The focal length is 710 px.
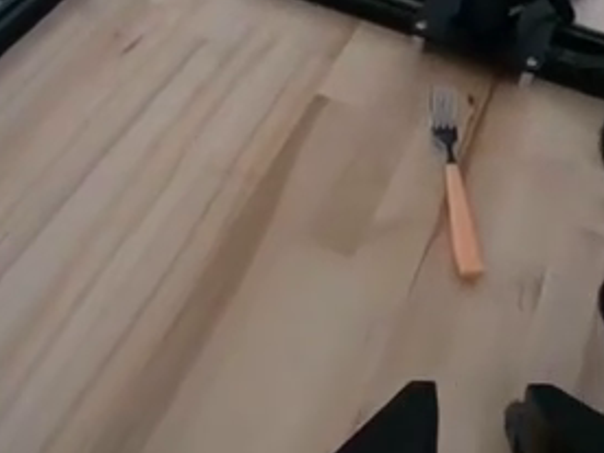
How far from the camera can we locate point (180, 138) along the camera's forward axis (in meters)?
0.599

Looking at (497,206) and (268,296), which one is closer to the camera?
(268,296)

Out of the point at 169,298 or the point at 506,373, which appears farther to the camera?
the point at 169,298

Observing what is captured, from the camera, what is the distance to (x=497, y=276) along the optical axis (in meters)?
0.520

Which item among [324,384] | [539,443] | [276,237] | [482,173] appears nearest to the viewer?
[539,443]

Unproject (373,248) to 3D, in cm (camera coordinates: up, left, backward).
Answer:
(-1.7, -5.4, -53.5)

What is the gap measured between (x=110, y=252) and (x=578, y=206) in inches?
14.36

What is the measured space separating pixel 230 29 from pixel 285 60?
62mm

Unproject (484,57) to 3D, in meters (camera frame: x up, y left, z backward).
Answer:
(0.160, -0.174, -0.672)

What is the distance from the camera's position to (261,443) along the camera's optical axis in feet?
1.437

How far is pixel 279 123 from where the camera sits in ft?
2.015

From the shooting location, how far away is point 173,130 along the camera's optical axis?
60.6cm

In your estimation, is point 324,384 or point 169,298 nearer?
point 324,384

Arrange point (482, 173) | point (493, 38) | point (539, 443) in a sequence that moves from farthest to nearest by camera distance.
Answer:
point (493, 38)
point (482, 173)
point (539, 443)

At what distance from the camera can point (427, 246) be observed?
1.763ft

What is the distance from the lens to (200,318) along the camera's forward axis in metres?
0.494

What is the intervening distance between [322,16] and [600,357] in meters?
0.418

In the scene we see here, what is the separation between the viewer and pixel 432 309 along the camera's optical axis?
1.645 ft

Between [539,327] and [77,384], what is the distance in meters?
0.312

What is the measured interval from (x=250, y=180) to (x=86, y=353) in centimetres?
18.1

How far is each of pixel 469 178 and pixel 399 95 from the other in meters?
0.110

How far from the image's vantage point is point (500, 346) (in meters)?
0.482

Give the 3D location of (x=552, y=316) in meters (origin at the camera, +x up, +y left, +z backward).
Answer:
(-0.065, -0.184, -0.498)
